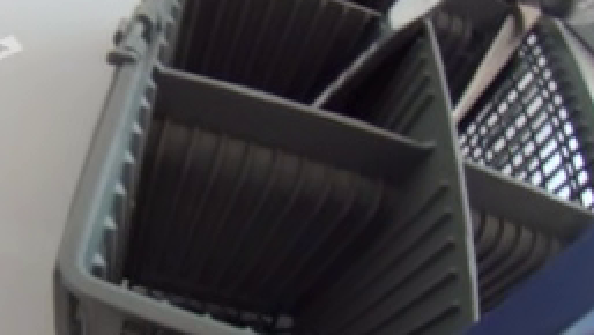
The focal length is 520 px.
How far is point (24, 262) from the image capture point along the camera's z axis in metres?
0.18

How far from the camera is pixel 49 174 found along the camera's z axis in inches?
8.09

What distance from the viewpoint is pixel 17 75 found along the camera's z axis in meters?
0.23

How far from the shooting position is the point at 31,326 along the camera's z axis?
16.6cm

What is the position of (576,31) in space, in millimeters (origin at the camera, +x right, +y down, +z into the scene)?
(319, -154, 512)

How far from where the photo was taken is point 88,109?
233 mm

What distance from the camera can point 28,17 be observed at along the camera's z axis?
257 mm

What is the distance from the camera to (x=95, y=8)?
27.7cm

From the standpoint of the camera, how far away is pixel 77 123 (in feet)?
0.74

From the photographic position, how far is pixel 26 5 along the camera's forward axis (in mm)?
263
